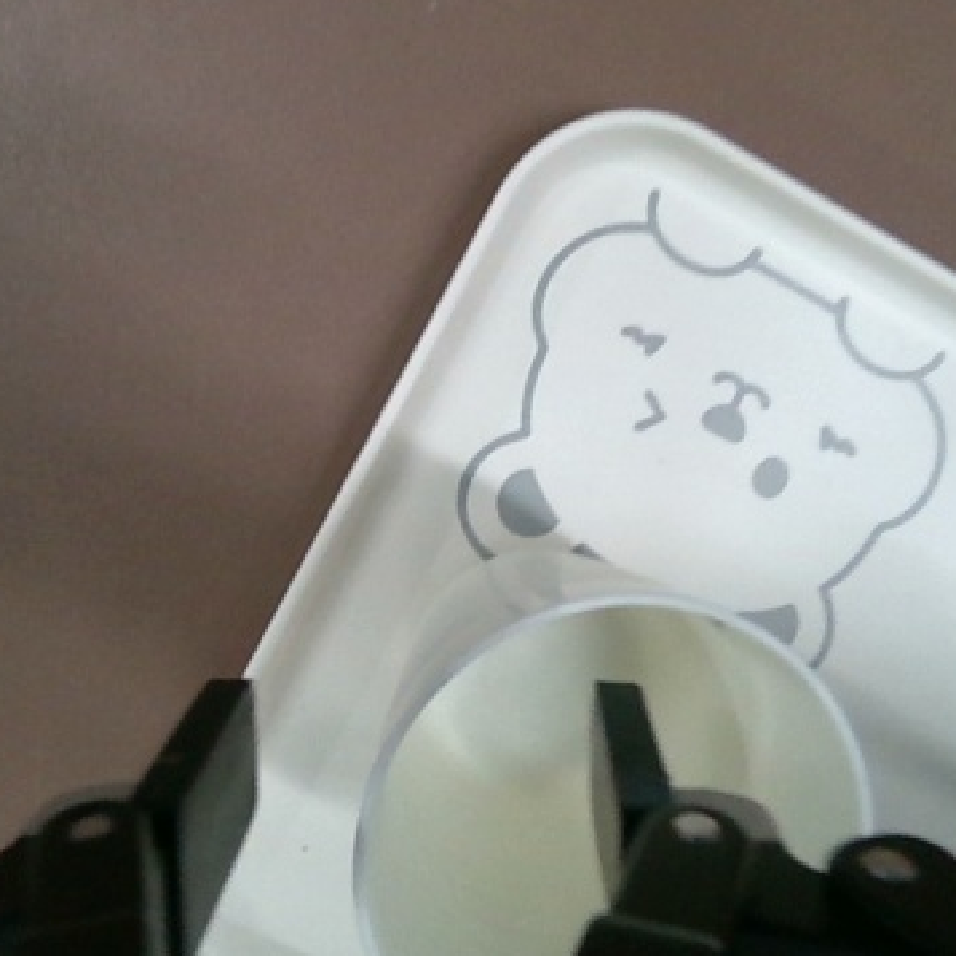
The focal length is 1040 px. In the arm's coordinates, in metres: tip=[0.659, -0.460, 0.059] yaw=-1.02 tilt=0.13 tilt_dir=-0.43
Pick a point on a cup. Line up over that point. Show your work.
Cup: pixel (480, 868)
Going straight down, the gripper lands at: (409, 678)
Offset right in the picture ≈ 0.013 m
Offset up in the picture ≈ -0.033 m
Picture right, in the arm's axes = (cos(yaw), sin(yaw)) = (cos(-1.02), sin(-1.02)) = (0.523, -0.852)
Picture up, in the arm's axes = (-sin(yaw), cos(yaw)) = (0.852, 0.523)
Move = offset right × picture right + offset up × picture up = 0.013 × (0.523, -0.852) + (-0.033) × (0.852, 0.523) = (-0.021, -0.028) m
New position = tip + move = (0.659, -0.460) + (-0.021, -0.028) = (0.638, -0.488) m
Distance to move = √((-0.021)² + (-0.028)²) = 0.035 m
Already lined up (within 0.02 m)? 0.035 ≥ 0.02, so no
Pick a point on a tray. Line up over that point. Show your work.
Tray: pixel (681, 373)
Going straight down, the gripper lands at: (409, 678)
Offset right in the picture ≈ 0.062 m
Offset up in the picture ≈ 0.061 m
Picture right, in the arm's axes = (cos(yaw), sin(yaw)) = (cos(-1.02), sin(-1.02)) = (0.523, -0.852)
Picture up, in the arm's axes = (-sin(yaw), cos(yaw)) = (0.852, 0.523)
Move = offset right × picture right + offset up × picture up = 0.062 × (0.523, -0.852) + 0.061 × (0.852, 0.523) = (0.084, -0.021) m
New position = tip + move = (0.659, -0.460) + (0.084, -0.021) = (0.743, -0.481) m
Distance to move = √(0.084² + (-0.021)²) = 0.087 m
Already lined up (within 0.02 m)? 0.087 ≥ 0.02, so no
